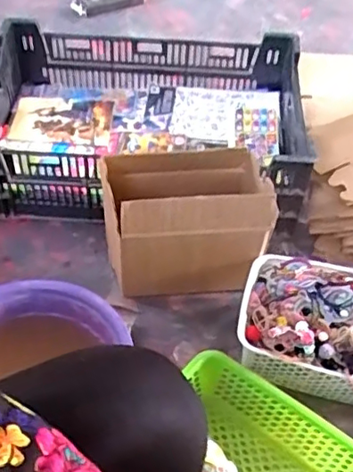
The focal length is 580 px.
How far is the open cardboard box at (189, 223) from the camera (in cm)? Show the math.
Opposite edges: (104, 219), (277, 219)
Actual size ~ 27.9 cm
Size in pixels = 277 - 104 = 173 px
Distance from the camera = focal length * actual size / size in pixels = 580 * 27.9 / 173 = 93.5 cm
